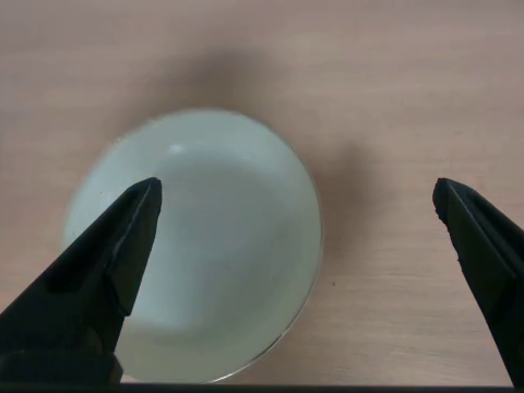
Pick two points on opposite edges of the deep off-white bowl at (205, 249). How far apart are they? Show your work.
True size ≈ 15.6 cm
Endpoints: (146, 125), (257, 357)
Size in the image = √((257 − 146)² + (357 − 125)²) = 257 px
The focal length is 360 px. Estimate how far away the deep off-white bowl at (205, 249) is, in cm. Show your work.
Distance from the camera = focal length × true size ÷ size in the image = 360 × 15.6 ÷ 257 = 21.9 cm
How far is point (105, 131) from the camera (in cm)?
27.1
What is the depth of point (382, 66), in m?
0.251
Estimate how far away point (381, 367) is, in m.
0.177
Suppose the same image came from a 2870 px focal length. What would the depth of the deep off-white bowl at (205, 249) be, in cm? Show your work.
Distance from the camera = focal length × true size ÷ size in the image = 2870 × 15.6 ÷ 257 = 174.2 cm
